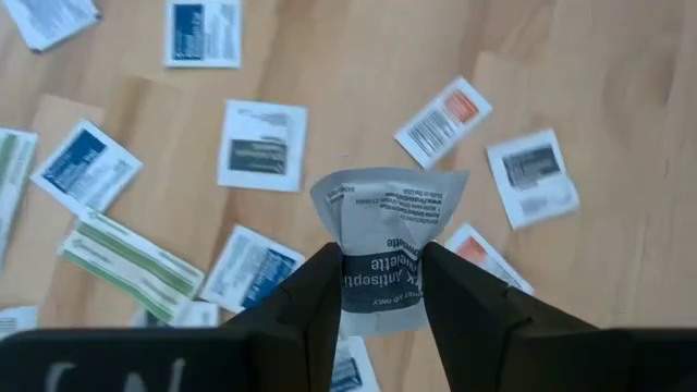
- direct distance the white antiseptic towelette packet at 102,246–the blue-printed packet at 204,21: 16.1 centimetres
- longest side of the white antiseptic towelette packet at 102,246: 8.6 centimetres
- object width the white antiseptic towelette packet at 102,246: 3.4 centimetres
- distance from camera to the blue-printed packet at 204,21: 23.5 centimetres
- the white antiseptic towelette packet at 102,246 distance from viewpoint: 21.9 centimetres
